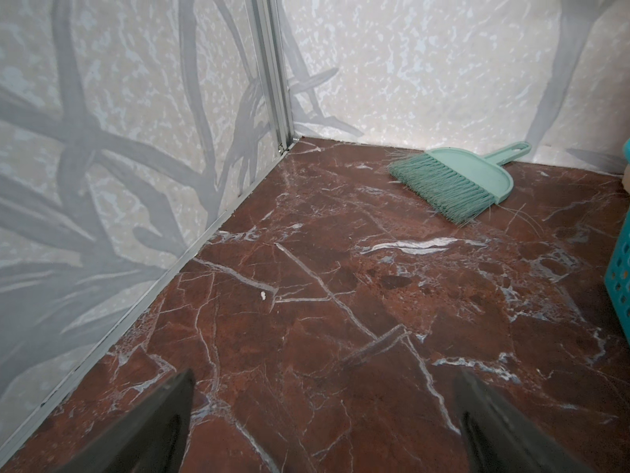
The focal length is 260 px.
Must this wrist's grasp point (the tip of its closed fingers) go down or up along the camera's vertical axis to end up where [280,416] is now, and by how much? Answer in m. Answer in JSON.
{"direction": "down", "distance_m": 0.062}

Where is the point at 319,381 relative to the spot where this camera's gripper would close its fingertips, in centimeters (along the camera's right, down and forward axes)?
(0.1, 4.7, 9.4)

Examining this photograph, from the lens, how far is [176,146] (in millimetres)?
322

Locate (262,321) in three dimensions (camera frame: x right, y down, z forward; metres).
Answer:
(-0.045, 0.068, 0.227)

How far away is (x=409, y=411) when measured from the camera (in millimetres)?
171

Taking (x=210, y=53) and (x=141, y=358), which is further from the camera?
(x=210, y=53)

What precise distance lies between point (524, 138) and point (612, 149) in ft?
0.323

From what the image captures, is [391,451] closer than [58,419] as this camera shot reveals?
Yes

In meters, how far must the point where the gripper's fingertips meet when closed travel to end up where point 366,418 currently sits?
0.102

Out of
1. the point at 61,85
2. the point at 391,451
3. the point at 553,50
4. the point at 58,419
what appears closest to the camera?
the point at 391,451

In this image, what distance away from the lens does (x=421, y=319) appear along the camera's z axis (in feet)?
0.699

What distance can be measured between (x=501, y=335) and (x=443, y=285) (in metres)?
0.053

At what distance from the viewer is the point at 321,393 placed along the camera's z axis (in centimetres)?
18.4

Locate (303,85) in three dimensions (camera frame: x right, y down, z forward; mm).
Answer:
(-19, -235, 441)

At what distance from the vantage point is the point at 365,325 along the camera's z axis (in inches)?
8.45

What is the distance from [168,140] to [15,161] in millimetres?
130

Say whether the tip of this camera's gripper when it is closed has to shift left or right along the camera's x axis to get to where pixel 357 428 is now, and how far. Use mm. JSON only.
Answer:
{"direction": "right", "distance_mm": 25}

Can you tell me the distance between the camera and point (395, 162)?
376mm

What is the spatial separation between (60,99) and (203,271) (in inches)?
6.92

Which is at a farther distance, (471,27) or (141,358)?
(471,27)

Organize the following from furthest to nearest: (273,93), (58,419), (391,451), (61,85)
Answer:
(273,93)
(61,85)
(58,419)
(391,451)

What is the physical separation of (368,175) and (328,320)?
210mm

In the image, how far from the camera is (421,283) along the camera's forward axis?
23.6 centimetres

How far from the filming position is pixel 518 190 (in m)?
0.308

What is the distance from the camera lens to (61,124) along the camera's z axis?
22.5cm

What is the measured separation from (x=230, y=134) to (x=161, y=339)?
0.913 ft

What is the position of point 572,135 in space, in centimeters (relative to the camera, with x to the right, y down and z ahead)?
(34.1, -12.6, 34.1)
